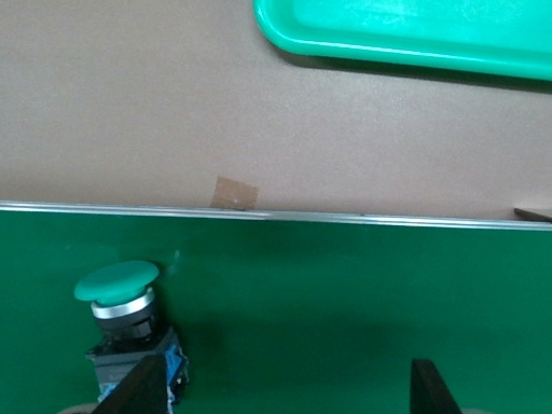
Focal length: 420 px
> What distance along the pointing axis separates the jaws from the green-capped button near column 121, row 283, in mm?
Close to 46 millimeters.
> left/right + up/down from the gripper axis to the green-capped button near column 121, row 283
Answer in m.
Move 0.087 meters to the left and 0.022 meters up.
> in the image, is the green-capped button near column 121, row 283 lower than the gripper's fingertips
No.
